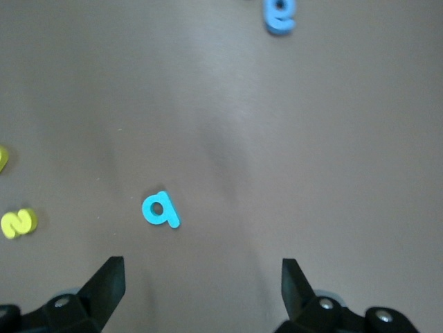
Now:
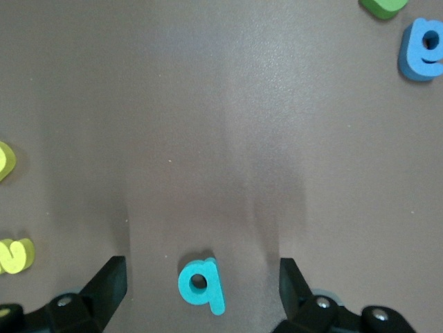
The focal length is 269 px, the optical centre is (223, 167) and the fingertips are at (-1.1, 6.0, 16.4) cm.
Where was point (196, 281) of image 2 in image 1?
[157, 209]
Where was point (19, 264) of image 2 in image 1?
[27, 226]
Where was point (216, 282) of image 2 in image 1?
[169, 205]
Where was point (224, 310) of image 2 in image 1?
[179, 223]
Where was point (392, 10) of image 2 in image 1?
out of view
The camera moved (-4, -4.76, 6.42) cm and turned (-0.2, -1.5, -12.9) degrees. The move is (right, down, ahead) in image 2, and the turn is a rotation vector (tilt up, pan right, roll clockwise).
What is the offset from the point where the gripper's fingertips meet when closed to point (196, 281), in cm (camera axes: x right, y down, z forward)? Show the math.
In image 1: (157, 209)
Lens distortion: small
With the camera's turn undone = (157, 209) rotated by (0.2, 1.5, 12.9) degrees = (157, 193)
Shift in y = 193 − 281 = -88 px
Pixels from centre = 193 − 167 = 26 px
Depth = (focal length × move down − pixels from centre × move ahead) / shift = (269 × (-4.76) − 26 × 6.42) / (-88) = (-1280.44 − 166.92) / (-88) = -1447.36 / (-88) = 16.4 cm
Right of the camera = (x − centre x) × depth / focal length = (196 − 223) × 16.4 / 269 = -1.6 cm
Down from the camera = (y − centre y) × depth / focal length = (281 − 167) × 16.4 / 269 = 7.0 cm
Offset = (right, down, depth) − fingertips = (-1.6, 7.0, 16.4) − (-1.1, 6.0, 16.4) = (-0.5, 1.0, 0.0) cm
Between the fingers? maybe
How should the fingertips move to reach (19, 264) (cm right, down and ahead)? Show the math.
In image 1: (27, 226)
Lens distortion: small
With the camera's turn undone = (27, 226) rotated by (0.2, 1.5, 12.9) degrees = (30, 180)
Shift in y = 180 − 264 = -84 px
Pixels from centre = 180 − 167 = 13 px
Depth = (focal length × move down − pixels from centre × move ahead) / shift = (269 × (-4.76) − 13 × 6.42) / (-84) = (-1280.44 − 83.46) / (-84) = -1363.9 / (-84) = 16.2 cm
Right of the camera = (x − centre x) × depth / focal length = (19 − 223) × 16.2 / 269 = -12.3 cm
Down from the camera = (y − centre y) × depth / focal length = (264 − 167) × 16.2 / 269 = 5.8 cm
Offset = (right, down, depth) − fingertips = (-12.3, 5.8, 16.2) − (-1.1, 6.0, 16.4) = (-11.2, -0.2, -0.2) cm
Between the fingers? no
